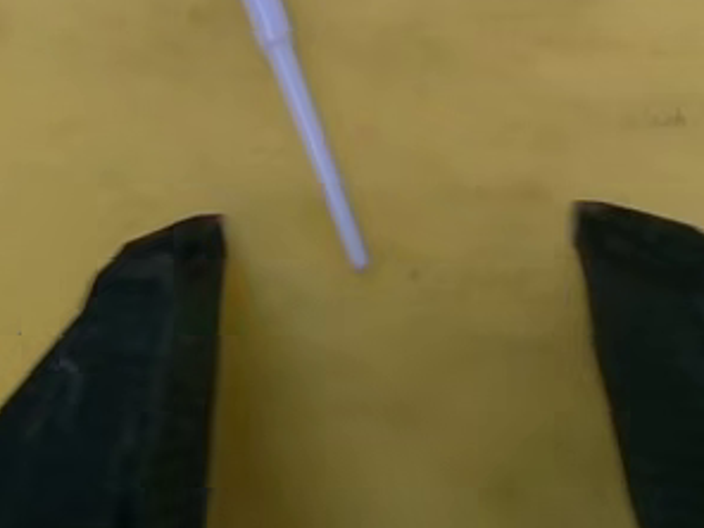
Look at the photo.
Q1. How much distance separates the camera from the spot at (196,162)? (in mm)
A1. Approx. 110 millimeters.

Q2. What's the distance to the spot at (633,448) from the camera position? (in mm)
A2. Approx. 79 millimeters.

Q3. Which of the spot at (122,262) and the spot at (481,105) is at the front, depth-wise?
A3. The spot at (122,262).

Q4. Hey, which is nearer the camera, the spot at (193,505) or the spot at (279,324)?
A4. The spot at (193,505).

Q5. How distant is the spot at (122,262) from the spot at (196,162)? (in mm)
A5. Approx. 29 millimeters.

Q6. how about the spot at (357,67), is it farther than 90 millimeters from the camera
A6. Yes.

